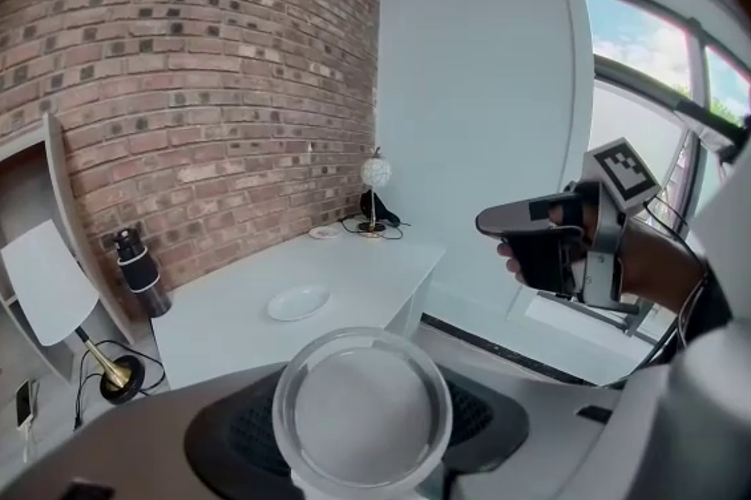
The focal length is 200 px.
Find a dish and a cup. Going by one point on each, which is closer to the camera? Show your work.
Dish: at (298, 305), depth ≈ 52.4 cm
Cup: at (360, 410), depth ≈ 8.7 cm
Comparison: 8.7 < 52.4
Closer: cup
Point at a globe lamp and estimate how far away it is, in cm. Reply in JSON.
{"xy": [376, 172], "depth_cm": 75.9}
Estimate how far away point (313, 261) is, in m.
0.730
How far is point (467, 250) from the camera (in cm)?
108.2
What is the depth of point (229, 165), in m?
0.562
